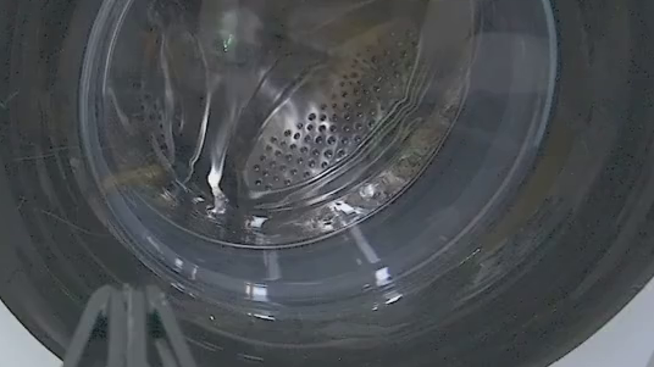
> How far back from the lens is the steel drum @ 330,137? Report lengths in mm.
~485 mm
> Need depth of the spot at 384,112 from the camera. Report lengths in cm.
~48.7 cm
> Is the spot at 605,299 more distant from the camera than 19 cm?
yes
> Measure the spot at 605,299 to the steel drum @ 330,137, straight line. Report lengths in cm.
~21.5 cm
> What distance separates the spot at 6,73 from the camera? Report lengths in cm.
~35.0 cm
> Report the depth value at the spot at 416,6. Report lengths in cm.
~45.1 cm
